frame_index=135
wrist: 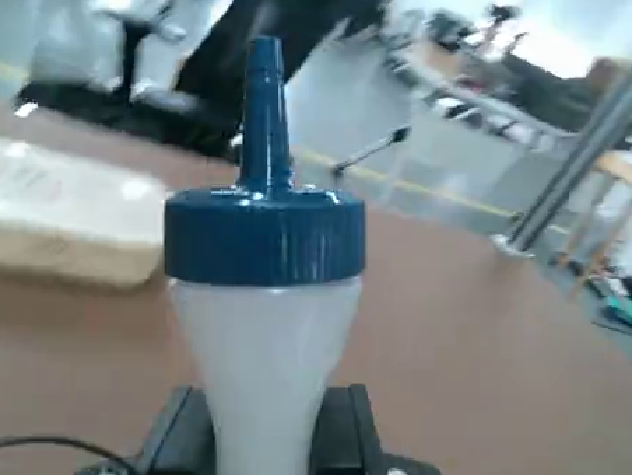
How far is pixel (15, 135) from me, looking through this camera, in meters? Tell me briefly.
Somewhere near 0.64 metres.

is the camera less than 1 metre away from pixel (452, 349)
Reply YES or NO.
YES

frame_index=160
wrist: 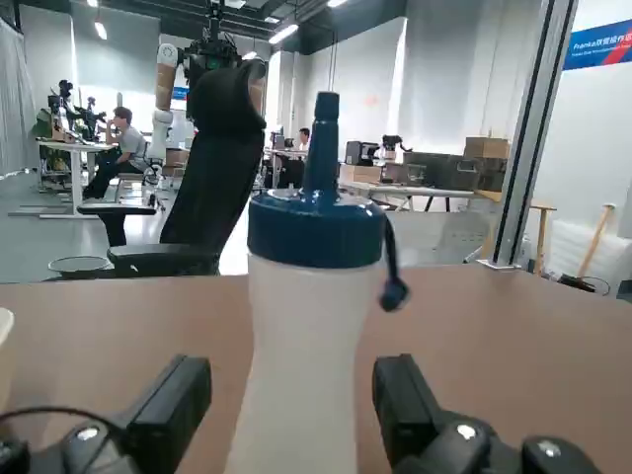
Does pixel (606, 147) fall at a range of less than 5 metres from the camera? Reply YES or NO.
YES

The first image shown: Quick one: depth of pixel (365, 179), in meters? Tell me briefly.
Its depth is about 3.11 metres.

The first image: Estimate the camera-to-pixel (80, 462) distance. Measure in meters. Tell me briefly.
It's roughly 0.35 metres from the lens.

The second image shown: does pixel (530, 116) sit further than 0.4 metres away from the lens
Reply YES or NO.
YES

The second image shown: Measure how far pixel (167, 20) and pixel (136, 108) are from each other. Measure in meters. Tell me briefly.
Roughly 1.50 metres.

